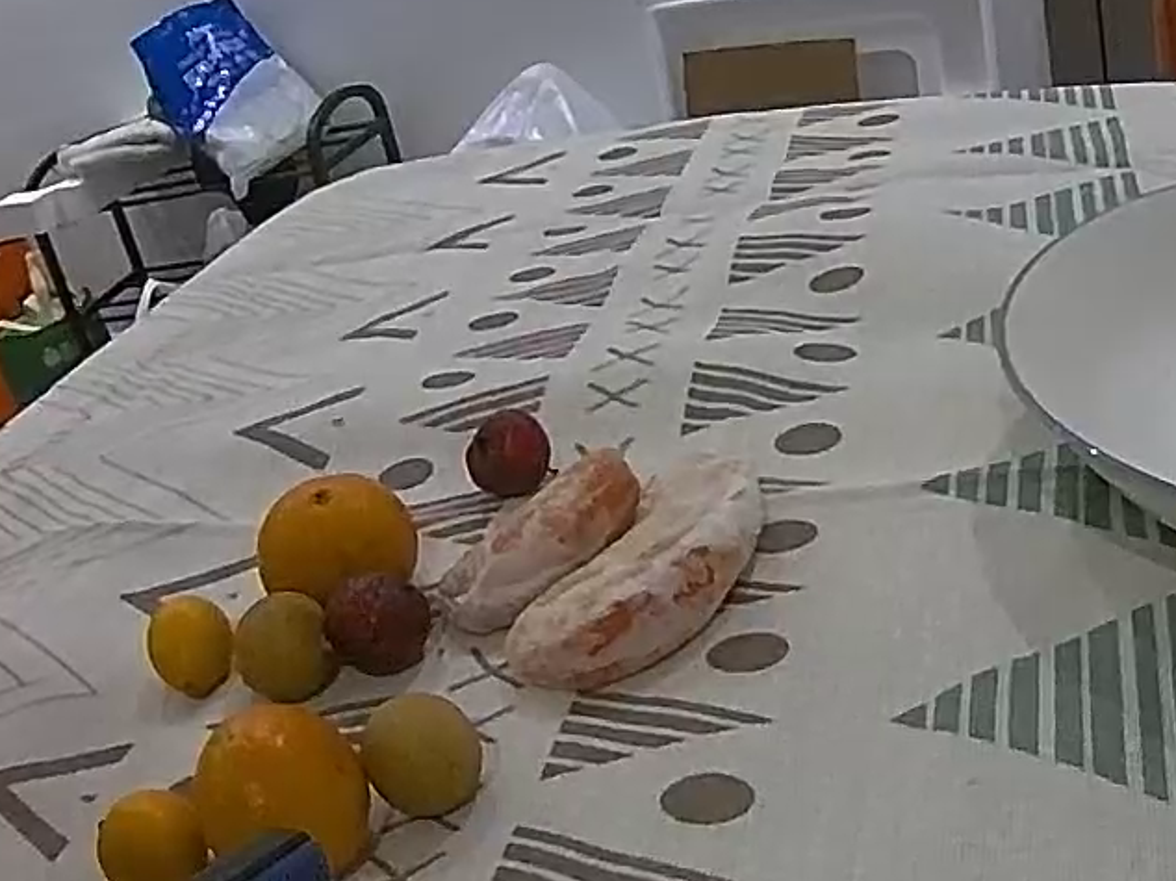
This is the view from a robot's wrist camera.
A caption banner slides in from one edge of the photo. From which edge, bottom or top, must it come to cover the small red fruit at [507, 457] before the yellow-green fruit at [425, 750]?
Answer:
Top
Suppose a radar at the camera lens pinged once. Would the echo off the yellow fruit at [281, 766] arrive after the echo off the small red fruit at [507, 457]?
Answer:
No
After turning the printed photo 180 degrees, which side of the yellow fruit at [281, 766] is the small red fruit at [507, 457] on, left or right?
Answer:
Left
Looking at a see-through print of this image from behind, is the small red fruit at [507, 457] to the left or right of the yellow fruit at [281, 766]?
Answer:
Left
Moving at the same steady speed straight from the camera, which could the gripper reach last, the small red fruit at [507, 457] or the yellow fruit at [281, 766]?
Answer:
The small red fruit
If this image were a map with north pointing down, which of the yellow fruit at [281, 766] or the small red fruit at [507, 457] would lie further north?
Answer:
The yellow fruit
